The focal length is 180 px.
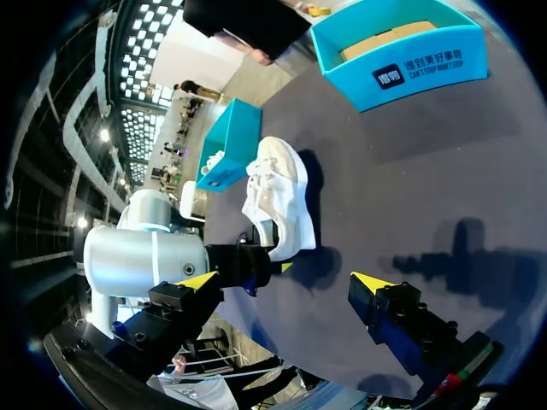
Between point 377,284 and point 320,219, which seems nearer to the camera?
point 377,284

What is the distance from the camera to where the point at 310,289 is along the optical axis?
391 mm

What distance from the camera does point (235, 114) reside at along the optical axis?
1.992 ft

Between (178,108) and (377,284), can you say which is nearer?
(377,284)

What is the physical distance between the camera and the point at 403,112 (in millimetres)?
269

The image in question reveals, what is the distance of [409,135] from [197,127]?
7104 millimetres

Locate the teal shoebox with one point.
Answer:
[401, 51]

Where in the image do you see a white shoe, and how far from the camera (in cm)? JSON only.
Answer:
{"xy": [278, 200], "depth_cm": 35.0}

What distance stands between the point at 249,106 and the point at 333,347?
0.871 metres

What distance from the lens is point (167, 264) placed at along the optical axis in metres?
0.183

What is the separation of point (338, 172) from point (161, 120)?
338.83 inches

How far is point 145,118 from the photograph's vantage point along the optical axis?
17.054 ft

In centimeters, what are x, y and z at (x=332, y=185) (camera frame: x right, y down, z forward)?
(10.5, -5.5, 39.2)

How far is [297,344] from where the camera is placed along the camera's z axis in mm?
384

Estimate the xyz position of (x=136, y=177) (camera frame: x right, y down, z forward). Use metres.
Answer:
(-6.798, -1.500, 6.009)

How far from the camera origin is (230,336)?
222.8 cm

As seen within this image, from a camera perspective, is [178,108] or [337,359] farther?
[178,108]

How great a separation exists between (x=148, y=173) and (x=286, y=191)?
328.80 inches

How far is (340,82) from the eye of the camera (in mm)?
270
